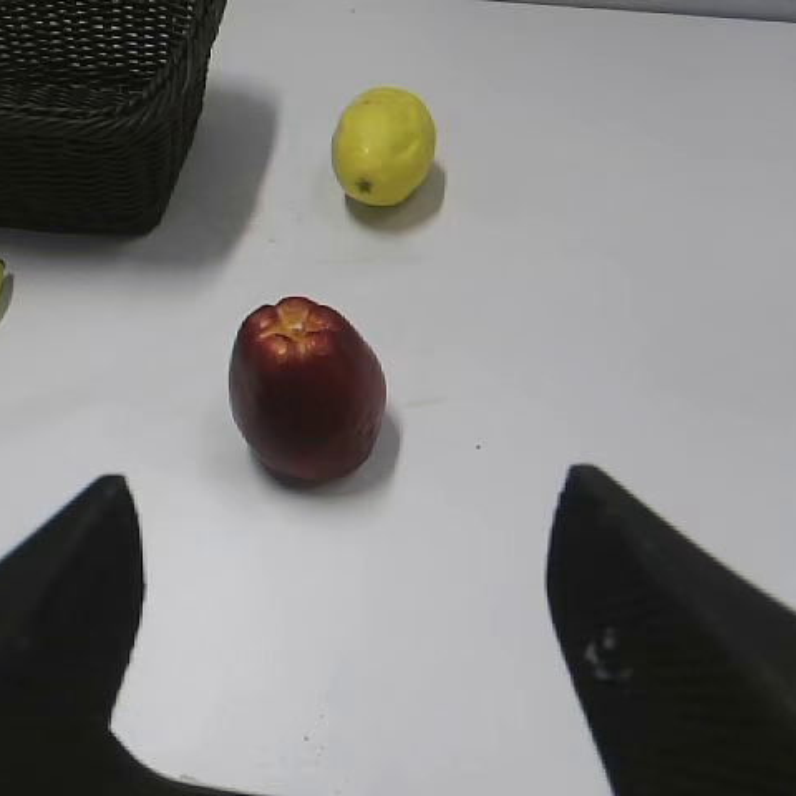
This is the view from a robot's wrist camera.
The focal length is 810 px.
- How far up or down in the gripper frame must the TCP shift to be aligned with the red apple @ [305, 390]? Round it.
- 8 cm down.
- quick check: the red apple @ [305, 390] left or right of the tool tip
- Left.
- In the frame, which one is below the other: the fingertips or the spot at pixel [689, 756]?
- The spot at pixel [689, 756].
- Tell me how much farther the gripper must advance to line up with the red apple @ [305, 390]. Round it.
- 21 cm.
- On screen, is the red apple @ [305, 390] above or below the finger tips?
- Above.
